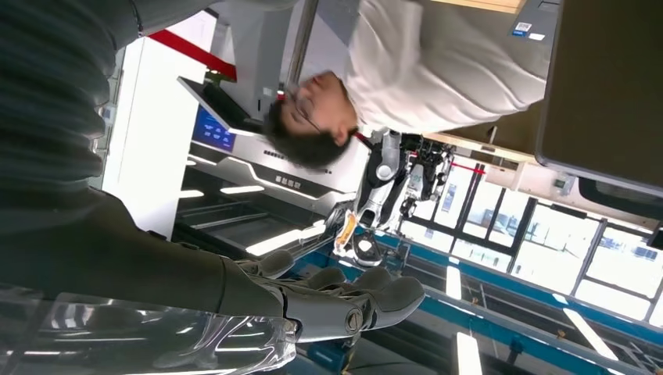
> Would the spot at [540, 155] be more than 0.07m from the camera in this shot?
yes
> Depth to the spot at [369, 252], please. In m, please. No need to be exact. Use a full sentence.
From where the picture was taken, the spot at [369, 252] is about 2.3m away.
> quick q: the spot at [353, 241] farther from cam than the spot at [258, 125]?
yes
